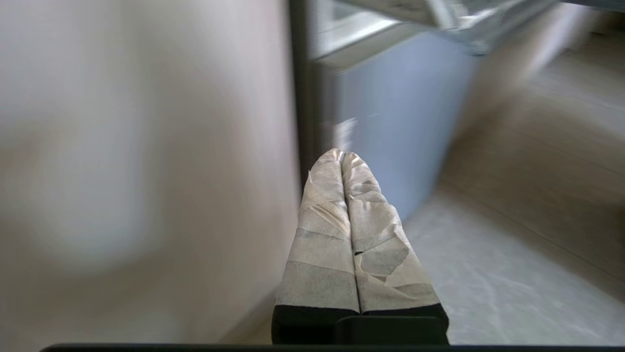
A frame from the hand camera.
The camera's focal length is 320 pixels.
The range from the camera to the point at (18,84) is 12 inches.
The z-distance from the camera to the point at (399,93) is 26 inches.
From the look of it, the point at (148,268) is 21 inches from the camera.
